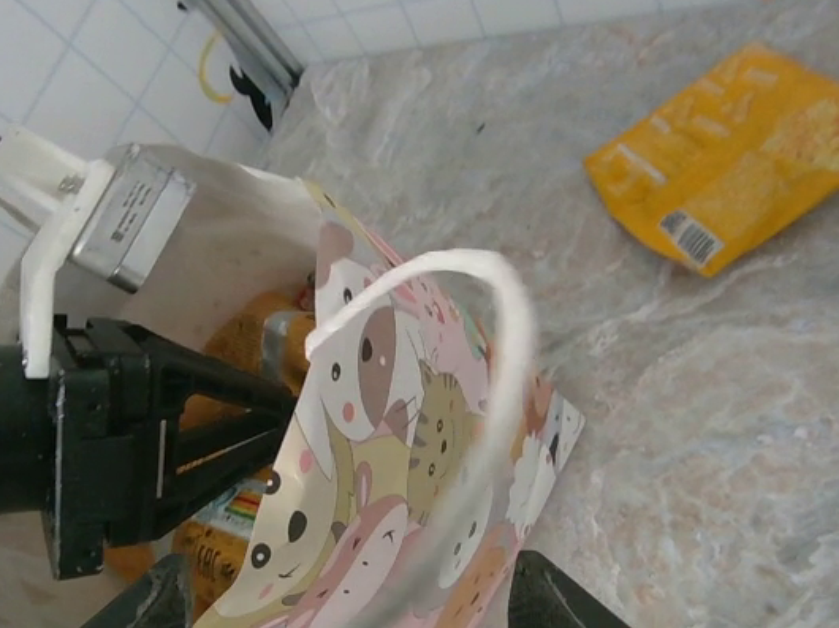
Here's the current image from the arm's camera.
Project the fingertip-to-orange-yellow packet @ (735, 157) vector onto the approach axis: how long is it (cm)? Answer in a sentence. The orange-yellow packet @ (735, 157) lies ahead of the gripper tips, along the gripper axis, by 31.1cm.
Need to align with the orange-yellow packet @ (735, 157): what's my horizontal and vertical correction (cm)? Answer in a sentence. You point straight at the orange-yellow packet @ (735, 157) after moving 22.9cm right and 2.2cm up.
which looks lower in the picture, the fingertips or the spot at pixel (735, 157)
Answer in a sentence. In the picture, the fingertips appear lower than the spot at pixel (735, 157).
